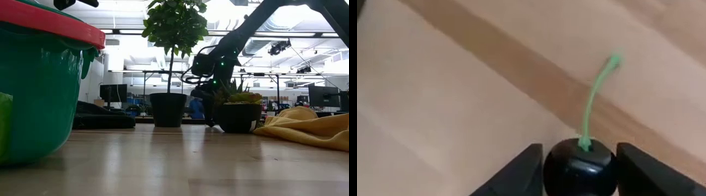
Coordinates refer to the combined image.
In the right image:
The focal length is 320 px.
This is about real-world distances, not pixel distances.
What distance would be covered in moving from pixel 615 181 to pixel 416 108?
78 millimetres

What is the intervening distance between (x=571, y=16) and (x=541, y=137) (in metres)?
0.04

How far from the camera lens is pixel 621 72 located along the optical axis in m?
0.11

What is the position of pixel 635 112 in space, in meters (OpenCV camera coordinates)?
(0.037, 0.005, 0.112)

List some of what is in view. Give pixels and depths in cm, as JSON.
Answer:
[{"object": "small dark cherry", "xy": [579, 176], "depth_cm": 9.3}]

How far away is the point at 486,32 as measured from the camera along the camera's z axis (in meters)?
0.12

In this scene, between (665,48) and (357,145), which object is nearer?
(665,48)

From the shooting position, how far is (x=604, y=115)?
4.44 inches

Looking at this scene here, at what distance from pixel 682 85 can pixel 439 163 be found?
0.09 metres

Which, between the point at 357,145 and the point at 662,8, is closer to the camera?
the point at 662,8

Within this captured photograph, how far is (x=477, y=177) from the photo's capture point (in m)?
0.12

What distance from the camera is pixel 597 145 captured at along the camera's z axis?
100mm

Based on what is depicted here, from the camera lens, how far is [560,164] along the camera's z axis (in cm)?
9.6

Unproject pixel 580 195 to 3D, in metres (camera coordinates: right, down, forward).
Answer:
(0.015, 0.029, 0.094)

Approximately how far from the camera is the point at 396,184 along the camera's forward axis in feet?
0.42

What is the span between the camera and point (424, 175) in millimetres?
127
